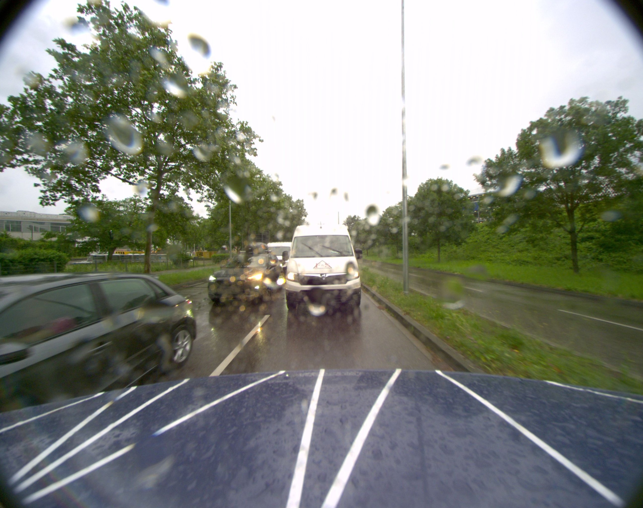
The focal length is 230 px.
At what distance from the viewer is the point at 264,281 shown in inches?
285

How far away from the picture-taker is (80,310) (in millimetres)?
2070

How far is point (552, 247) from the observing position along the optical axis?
1872 cm

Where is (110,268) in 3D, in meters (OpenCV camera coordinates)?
(-18.99, 1.03, 20.15)

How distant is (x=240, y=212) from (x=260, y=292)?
21.0 meters

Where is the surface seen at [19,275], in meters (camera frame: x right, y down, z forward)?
(-18.32, 1.16, 13.66)

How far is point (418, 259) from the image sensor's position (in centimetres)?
3430

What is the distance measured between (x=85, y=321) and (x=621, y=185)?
16632 mm

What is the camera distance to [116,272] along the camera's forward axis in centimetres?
1886

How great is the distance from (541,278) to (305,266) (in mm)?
12250

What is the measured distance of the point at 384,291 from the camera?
26.8 feet

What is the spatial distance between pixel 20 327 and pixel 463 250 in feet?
120

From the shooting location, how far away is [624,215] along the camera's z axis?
381 inches

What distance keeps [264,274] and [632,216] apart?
48.5 ft

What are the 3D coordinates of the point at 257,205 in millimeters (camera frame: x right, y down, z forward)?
(-7023, -5498, 24251)

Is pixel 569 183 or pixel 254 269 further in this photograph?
pixel 569 183

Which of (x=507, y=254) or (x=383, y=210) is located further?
(x=383, y=210)

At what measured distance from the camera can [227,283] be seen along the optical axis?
6618 millimetres

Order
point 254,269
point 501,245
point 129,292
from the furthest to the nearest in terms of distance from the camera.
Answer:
point 501,245 → point 254,269 → point 129,292

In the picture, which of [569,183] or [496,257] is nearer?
[569,183]

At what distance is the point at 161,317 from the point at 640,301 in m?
12.9

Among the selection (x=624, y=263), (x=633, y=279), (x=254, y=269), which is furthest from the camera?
(x=624, y=263)

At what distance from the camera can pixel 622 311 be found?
7208 mm
